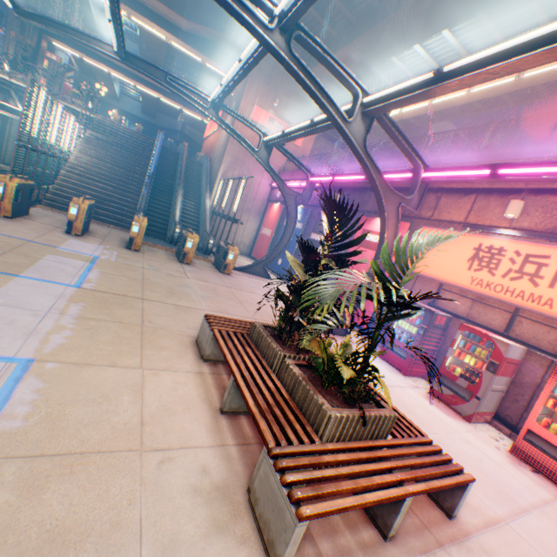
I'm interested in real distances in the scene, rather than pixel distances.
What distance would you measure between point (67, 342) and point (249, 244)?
62.8 ft

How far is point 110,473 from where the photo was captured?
2537mm

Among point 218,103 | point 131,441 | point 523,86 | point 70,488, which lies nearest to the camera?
point 70,488

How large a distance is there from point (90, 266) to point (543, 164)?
11.5 m

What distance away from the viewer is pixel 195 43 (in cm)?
1903

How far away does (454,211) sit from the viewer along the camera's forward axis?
8.95 m

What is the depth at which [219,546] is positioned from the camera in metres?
2.29

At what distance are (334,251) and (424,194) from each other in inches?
246

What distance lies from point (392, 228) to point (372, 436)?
732 centimetres

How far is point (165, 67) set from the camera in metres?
28.8

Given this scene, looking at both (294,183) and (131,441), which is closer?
(131,441)

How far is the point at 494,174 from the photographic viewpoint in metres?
7.27

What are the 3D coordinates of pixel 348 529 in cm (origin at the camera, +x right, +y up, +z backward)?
(71, -255, -283)

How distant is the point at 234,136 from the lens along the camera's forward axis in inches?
511

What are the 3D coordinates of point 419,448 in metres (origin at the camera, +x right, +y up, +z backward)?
(1.80, -2.17, -3.55)

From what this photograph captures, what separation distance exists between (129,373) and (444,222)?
9.74 meters

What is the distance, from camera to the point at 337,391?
3.79 metres

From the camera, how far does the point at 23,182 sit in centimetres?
955

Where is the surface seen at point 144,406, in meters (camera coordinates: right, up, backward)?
(-1.67, -1.59, -3.46)

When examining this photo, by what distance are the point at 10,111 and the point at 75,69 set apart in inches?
1750

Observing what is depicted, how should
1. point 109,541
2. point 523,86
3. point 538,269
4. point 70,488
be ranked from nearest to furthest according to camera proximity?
point 109,541 < point 70,488 < point 538,269 < point 523,86

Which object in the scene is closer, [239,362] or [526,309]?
[239,362]

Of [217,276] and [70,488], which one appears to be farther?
[217,276]
